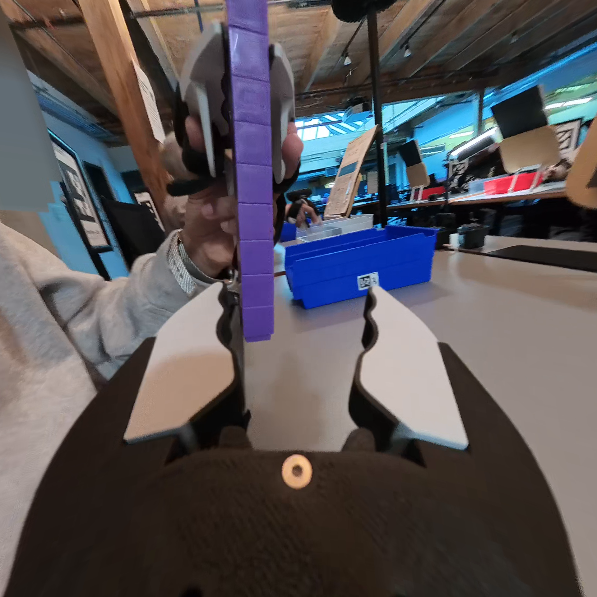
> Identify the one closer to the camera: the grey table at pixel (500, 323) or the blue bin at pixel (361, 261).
The grey table
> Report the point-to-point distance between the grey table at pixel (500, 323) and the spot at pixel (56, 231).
Approx. 462 cm
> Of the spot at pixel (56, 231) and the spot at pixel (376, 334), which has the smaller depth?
The spot at pixel (376, 334)
